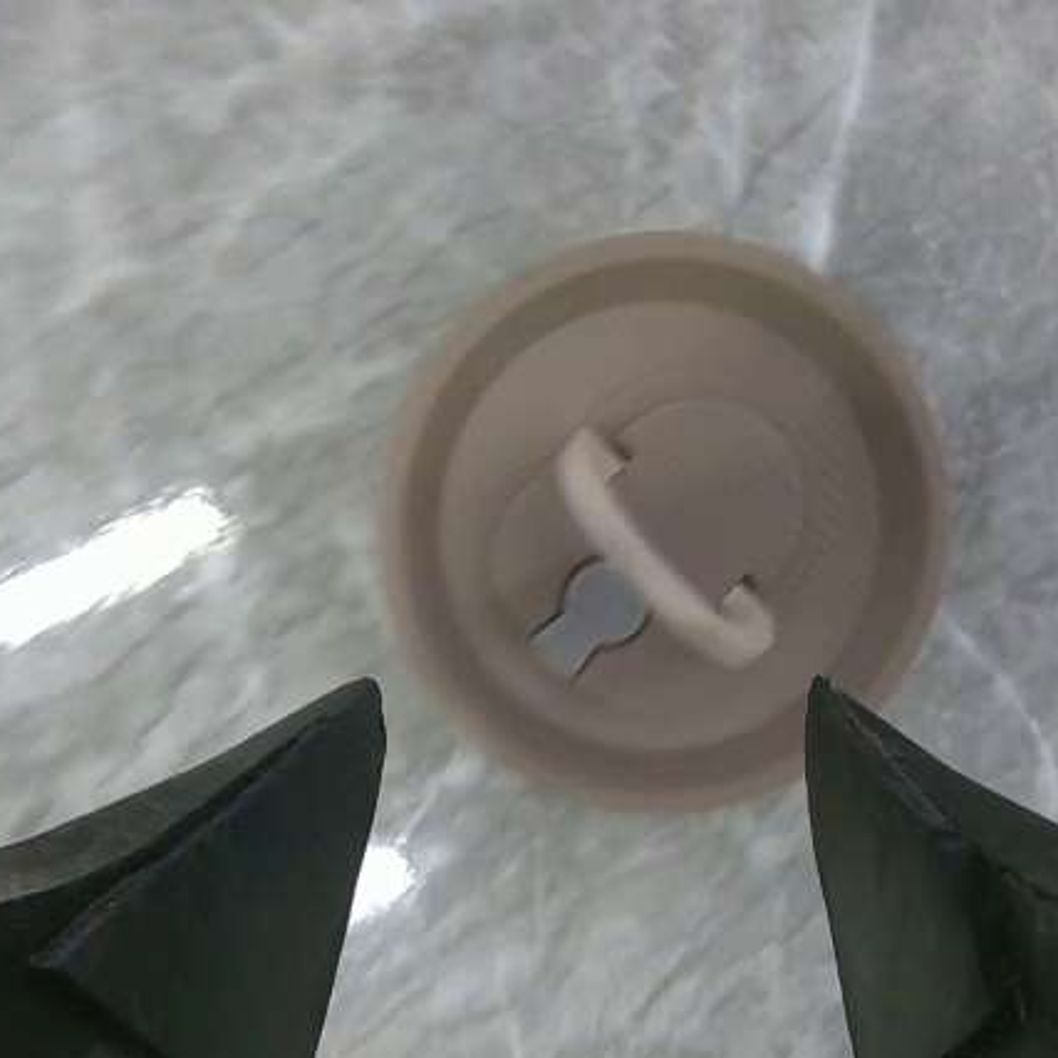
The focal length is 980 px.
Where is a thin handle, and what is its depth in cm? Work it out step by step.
Pixel: (734, 633)
Edges: (560, 456), (755, 657)
Size in pixels = √((755 − 560)² + (657 − 456)²) = 280 px
Real size ≈ 5.2 cm
Depth = focal length × real size / size in pixels = 980 × 5.2 / 280 = 18.2 cm
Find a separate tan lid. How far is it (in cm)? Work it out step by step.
Pixel: (667, 484)
Edges: (596, 799), (736, 242)
Size in pixels = √((736 − 596)² + (799 − 242)²) = 574 px
Real size ≈ 11.3 cm
Depth = focal length × real size / size in pixels = 980 × 11.3 / 574 = 19.3 cm
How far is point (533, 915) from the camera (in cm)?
21.7
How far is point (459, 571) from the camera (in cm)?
18.7
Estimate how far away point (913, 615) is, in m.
0.203
